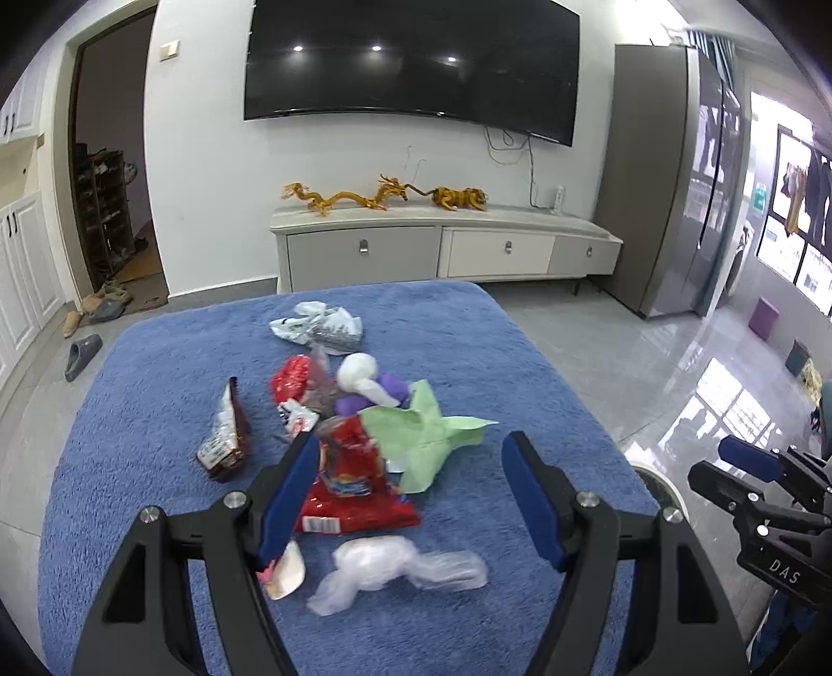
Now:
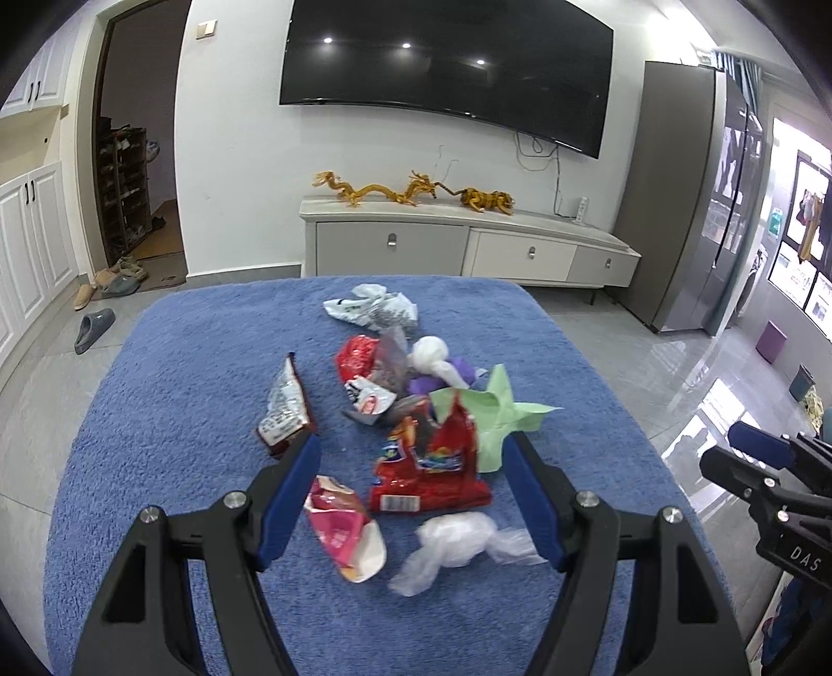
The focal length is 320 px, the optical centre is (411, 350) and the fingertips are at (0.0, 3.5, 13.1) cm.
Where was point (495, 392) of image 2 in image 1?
[419, 409]
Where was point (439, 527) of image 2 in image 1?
[351, 550]
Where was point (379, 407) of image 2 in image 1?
[306, 429]
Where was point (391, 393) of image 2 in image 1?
[315, 415]
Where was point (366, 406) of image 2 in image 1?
[294, 428]
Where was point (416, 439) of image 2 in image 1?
[326, 463]
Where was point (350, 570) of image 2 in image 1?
[271, 587]
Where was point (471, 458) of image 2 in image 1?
[379, 483]
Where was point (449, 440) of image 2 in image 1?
[350, 466]
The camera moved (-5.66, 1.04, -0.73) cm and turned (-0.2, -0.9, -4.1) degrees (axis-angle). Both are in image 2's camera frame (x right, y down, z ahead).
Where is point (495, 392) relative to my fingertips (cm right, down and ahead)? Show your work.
In image 1: (419, 409)
Lens distortion: small
Corrected for the turn = (419, 409) rotated by (0.2, 0.9, 4.1) degrees = (420, 408)
Parallax in x = 420 - 495 = -75 px
Pixels from centre = 420 - 411 = 9 px
Depth = (focal length * move right - pixels from centre * move ahead) / parallax = (320 * (-5.66) - 9 * (-0.73)) / (-75) = (-1811.2 - (-6.57)) / (-75) = -1804.63 / (-75) = 24.1 cm
Right of the camera ~ 6.5 cm
Down from the camera ~ 3.3 cm
From the fingertips = (right, down, depth) - fingertips = (6.5, 3.3, 24.1) - (0.0, 3.5, 13.1) = (6.5, -0.2, 11.0) cm
If I closed now, would that point be between the fingertips? no
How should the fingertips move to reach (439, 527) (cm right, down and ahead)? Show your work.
In image 1: (351, 550)
Lens distortion: too large to triangulate
Depth ~ 16.3 cm
Right of the camera ~ 1.6 cm
Down from the camera ~ 10.2 cm
From the fingertips = (right, down, depth) - fingertips = (1.6, 10.2, 16.3) - (0.0, 3.5, 13.1) = (1.6, 6.7, 3.2) cm
If I closed now, would that point be between the fingertips? no
